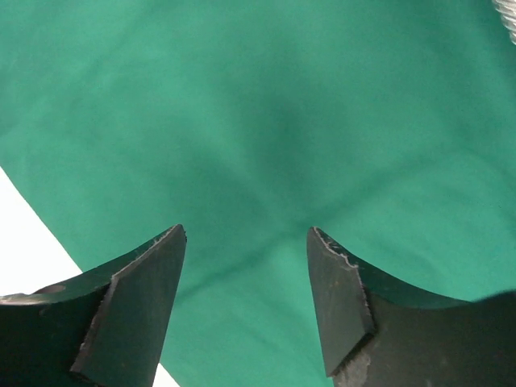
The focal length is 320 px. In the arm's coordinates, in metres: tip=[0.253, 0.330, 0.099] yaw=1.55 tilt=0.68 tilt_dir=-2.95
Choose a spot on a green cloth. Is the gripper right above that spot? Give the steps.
Green cloth: pixel (250, 122)
Going straight down, the gripper lands at: (268, 197)
Gap right in the picture ≈ -0.013 m
Gap up in the picture ≈ 0.052 m
Picture right, in the arm's axes = (cos(yaw), sin(yaw)) = (cos(1.55), sin(1.55)) = (0.021, 1.000)
Picture up, in the arm's axes = (-sin(yaw), cos(yaw)) = (-1.000, 0.021)
Move = gap right × picture right + gap up × picture up = -0.013 × (0.021, 1.000) + 0.052 × (-1.000, 0.021) = (-0.052, -0.012) m
New position = tip + move = (0.253, 0.330) + (-0.052, -0.012) = (0.201, 0.318) m
Length of the move = √((-0.052)² + (-0.012)²) = 0.053 m
Lined up (within 0.02 m)? 0.053 ≥ 0.02, so no
